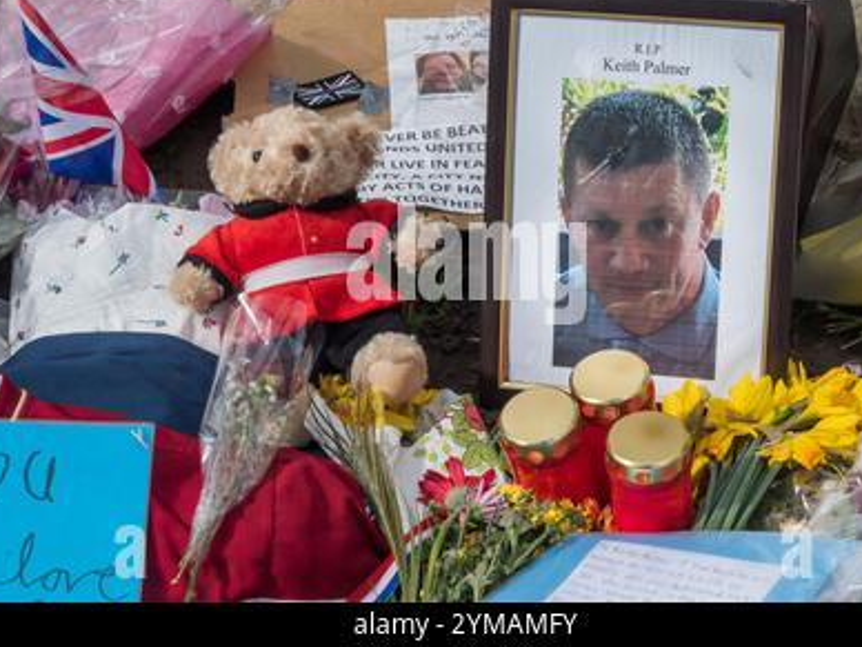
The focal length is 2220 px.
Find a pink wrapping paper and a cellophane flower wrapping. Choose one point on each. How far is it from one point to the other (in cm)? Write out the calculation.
Pink wrapping paper: at (132, 50), depth ≈ 205.4 cm
Cellophane flower wrapping: at (249, 414), depth ≈ 157.0 cm
Offset in the image plane ≈ 34.7 cm
Depth offset = 205.4 − 157.0 = 48.4 cm
Total distance = √(offset in the image plane² + depth offset²) = √(34.7² + 48.4²) = 59.6 cm
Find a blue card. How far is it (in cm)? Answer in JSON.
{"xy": [692, 568], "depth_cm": 148.7}
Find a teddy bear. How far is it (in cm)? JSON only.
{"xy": [309, 245], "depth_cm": 173.5}
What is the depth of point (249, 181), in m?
1.736
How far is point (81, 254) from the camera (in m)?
1.797
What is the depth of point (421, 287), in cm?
183.9
